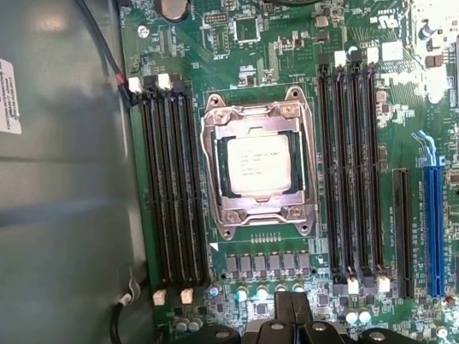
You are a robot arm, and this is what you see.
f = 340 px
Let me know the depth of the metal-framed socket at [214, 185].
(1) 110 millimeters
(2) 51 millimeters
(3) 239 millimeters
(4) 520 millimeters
3
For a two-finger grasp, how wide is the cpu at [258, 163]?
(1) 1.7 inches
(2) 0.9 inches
1
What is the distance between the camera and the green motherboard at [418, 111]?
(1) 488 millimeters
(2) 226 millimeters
2
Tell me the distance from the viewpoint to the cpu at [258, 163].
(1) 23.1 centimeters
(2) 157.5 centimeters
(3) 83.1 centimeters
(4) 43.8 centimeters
1
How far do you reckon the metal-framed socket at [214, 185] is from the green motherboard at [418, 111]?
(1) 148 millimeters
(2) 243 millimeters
1
